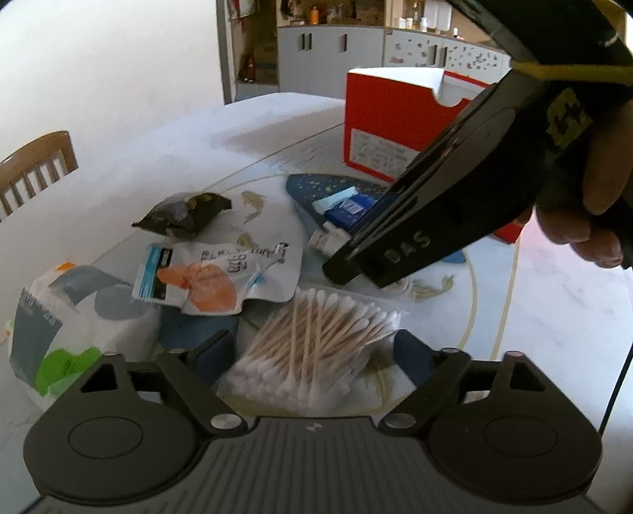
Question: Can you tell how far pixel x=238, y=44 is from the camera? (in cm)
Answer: 229.0 cm

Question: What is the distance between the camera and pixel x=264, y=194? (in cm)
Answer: 27.3 cm

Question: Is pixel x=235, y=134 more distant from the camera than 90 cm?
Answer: No

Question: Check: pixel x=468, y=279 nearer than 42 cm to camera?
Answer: Yes

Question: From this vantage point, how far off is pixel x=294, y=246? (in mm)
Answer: 202 mm

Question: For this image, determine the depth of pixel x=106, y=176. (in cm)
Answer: 33.1 cm

